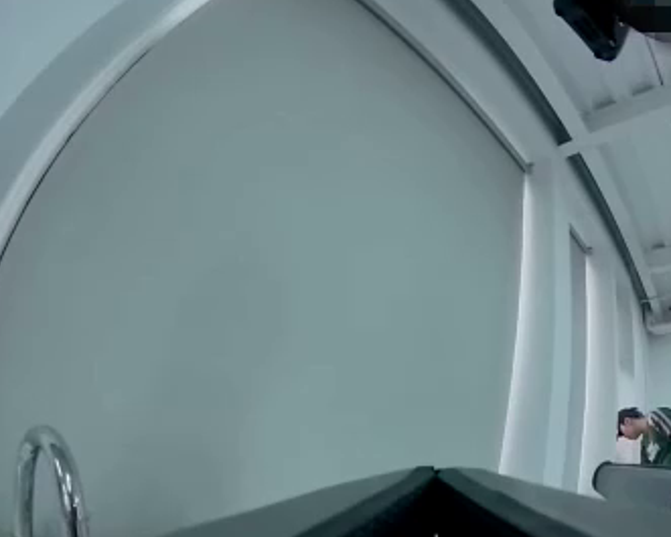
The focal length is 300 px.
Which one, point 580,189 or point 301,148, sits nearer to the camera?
point 301,148

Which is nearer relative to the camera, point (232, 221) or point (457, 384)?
point (232, 221)

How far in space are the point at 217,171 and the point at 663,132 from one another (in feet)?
8.21

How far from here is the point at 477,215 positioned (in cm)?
121.3

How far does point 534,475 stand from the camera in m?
0.83

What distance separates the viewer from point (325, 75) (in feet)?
3.10

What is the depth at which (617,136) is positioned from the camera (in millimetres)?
1278

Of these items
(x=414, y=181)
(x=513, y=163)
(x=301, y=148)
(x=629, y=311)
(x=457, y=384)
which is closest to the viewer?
(x=301, y=148)

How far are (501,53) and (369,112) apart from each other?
3.308 feet

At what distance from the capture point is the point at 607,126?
1276mm

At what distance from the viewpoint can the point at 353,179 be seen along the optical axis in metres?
0.91

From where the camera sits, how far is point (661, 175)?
1469 millimetres

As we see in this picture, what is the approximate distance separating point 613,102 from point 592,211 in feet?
2.77

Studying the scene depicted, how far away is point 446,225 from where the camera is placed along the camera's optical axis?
108.4 centimetres

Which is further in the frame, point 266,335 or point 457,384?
point 457,384

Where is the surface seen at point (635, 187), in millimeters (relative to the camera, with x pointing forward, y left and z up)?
(1685, -2286, 792)

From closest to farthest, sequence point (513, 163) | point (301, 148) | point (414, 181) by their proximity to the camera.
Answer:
point (301, 148)
point (414, 181)
point (513, 163)

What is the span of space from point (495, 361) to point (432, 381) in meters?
0.39

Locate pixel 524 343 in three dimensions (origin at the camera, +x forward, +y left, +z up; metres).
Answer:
(1.147, -0.823, -0.321)

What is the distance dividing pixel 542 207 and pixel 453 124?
2.207 feet

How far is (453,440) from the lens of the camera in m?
0.86

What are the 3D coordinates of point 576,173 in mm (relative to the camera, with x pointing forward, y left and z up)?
(1691, -1605, 755)

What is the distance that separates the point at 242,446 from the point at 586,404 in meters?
2.24
